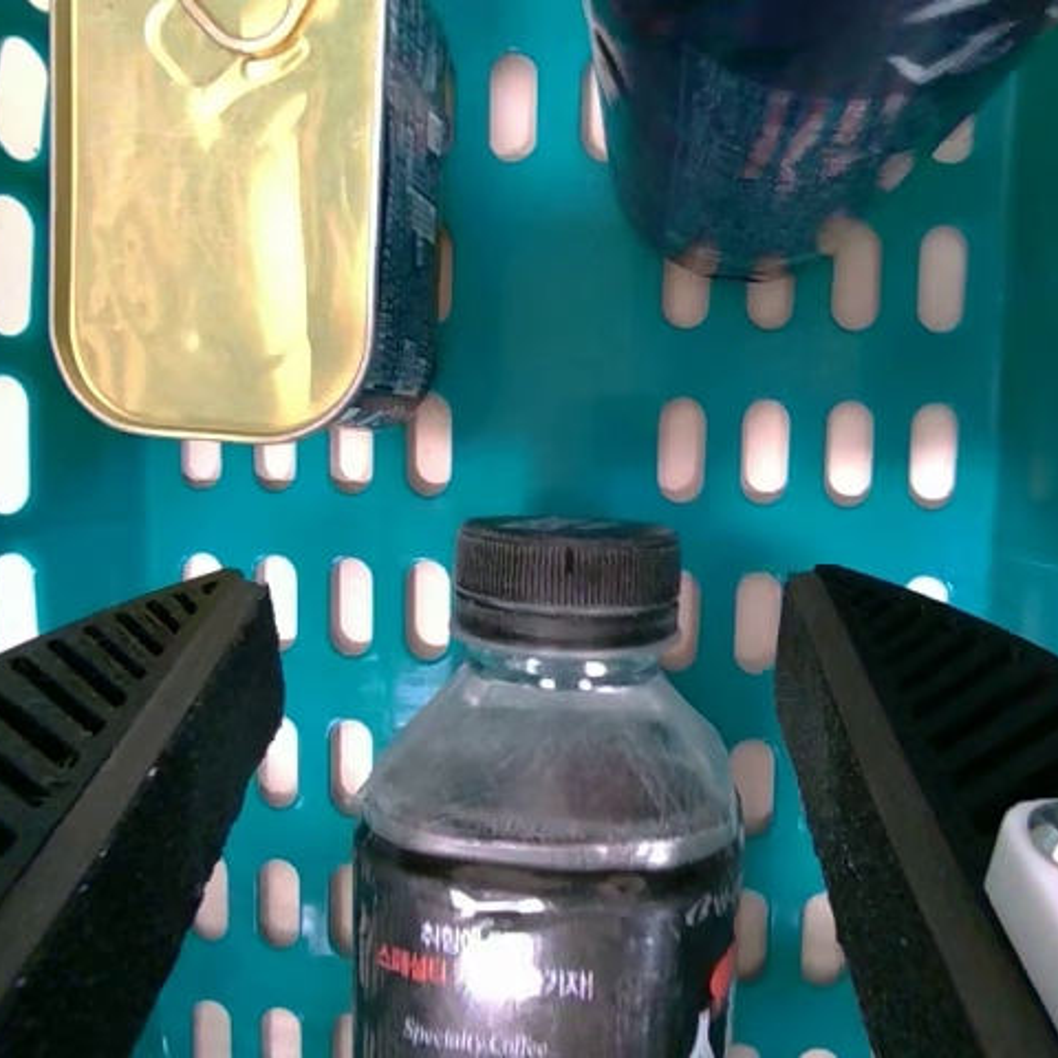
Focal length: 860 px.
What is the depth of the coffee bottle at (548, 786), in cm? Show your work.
True size ≈ 6.1 cm
Opposite edges: (364, 786), (732, 786)
Size in pixels = 732 - 364 = 368 px
Depth = focal length * true size / size in pixels = 860 * 6.1 / 368 = 14.3 cm
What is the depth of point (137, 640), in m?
0.101
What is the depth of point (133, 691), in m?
0.091
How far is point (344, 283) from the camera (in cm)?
14.0
